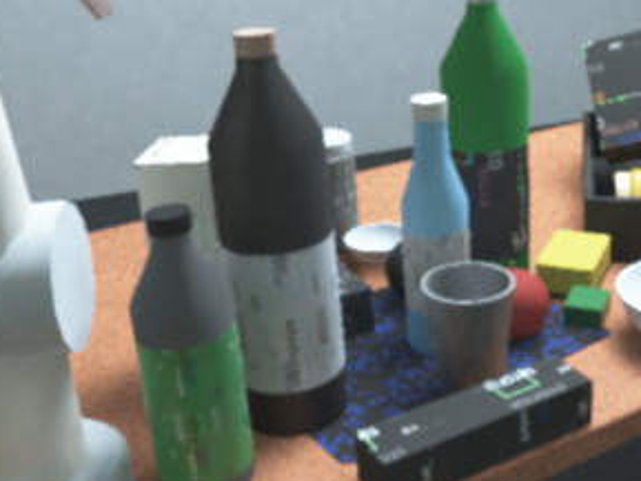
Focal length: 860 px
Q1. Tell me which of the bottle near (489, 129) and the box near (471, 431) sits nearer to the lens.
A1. box

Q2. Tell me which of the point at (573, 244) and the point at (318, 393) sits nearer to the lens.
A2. point at (318, 393)

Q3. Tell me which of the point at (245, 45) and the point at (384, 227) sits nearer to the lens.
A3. point at (245, 45)

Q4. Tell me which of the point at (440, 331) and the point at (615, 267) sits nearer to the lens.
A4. point at (440, 331)

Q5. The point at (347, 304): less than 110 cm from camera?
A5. yes

